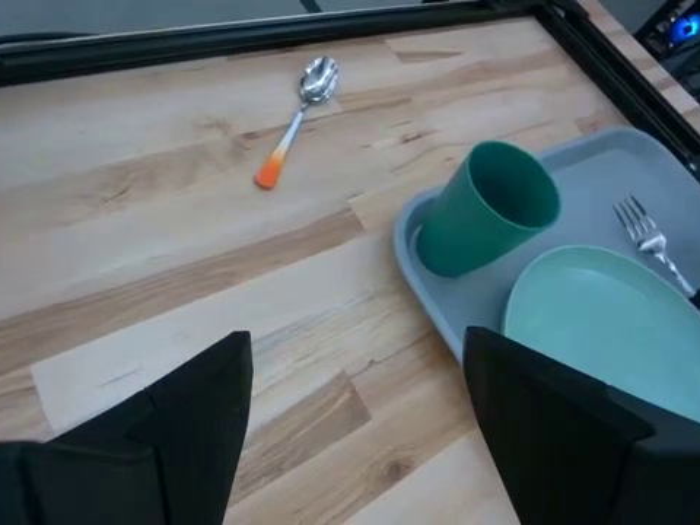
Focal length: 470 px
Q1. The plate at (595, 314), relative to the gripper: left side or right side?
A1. right

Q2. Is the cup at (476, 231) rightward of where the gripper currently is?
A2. Yes

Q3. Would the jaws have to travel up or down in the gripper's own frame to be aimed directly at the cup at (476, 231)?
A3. down

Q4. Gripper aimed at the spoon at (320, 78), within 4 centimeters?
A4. No

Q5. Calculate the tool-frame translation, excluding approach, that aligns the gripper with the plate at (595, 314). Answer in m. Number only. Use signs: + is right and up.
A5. (0.250, -0.134)

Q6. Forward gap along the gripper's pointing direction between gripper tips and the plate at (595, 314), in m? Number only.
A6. 0.298

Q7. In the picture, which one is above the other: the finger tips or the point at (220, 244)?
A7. The point at (220, 244)

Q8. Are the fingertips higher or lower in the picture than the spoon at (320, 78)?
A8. Lower

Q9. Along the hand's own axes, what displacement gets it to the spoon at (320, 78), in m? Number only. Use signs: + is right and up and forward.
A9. (-0.005, 0.072, 0.401)

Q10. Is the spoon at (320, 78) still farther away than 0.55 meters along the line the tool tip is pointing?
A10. No

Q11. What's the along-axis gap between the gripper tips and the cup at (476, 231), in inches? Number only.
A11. 8.8

